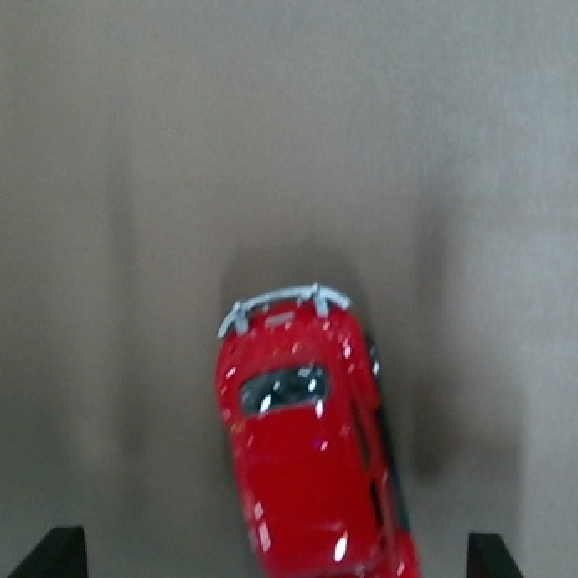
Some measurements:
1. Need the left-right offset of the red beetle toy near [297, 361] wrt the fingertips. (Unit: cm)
right by 0.3
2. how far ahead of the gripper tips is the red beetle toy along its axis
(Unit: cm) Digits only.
1.2
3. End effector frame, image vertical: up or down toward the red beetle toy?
up
